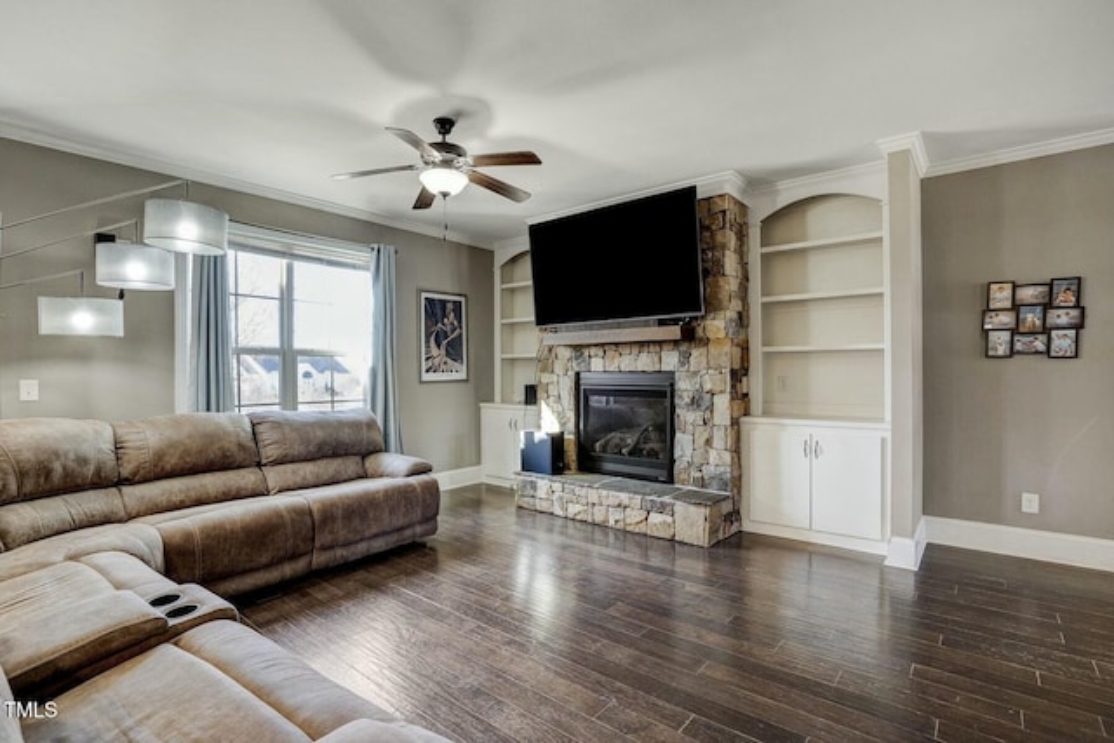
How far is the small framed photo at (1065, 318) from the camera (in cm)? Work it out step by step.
Endpoints: (1045, 318), (1084, 317)
Physical size ≈ 25.7 cm
Size in the image = √((1084 - 1045)² + (318 - 317)²) = 39 px
Focal length ≈ 550 px
Distance from the camera = focal length × physical size / size in the image = 550 × 25.7 / 39 = 362.4 cm
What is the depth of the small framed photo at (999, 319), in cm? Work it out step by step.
Endpoints: (982, 320), (1016, 319)
Physical size ≈ 23.6 cm
Size in the image = √((1016 - 982)² + (320 - 319)²) = 34 px
Distance from the camera = focal length × physical size / size in the image = 550 × 23.6 / 34 = 381.8 cm
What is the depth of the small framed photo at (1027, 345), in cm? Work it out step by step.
Endpoints: (1013, 344), (1047, 344)
Physical size ≈ 23.1 cm
Size in the image = 1047 - 1013 = 34 px
Distance from the camera = focal length × physical size / size in the image = 550 × 23.1 / 34 = 373.7 cm
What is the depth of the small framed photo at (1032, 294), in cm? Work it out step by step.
Endpoints: (1014, 294), (1049, 293)
Physical size ≈ 23.8 cm
Size in the image = √((1049 - 1014)² + (294 - 293)²) = 35 px
Distance from the camera = focal length × physical size / size in the image = 550 × 23.8 / 35 = 374.0 cm
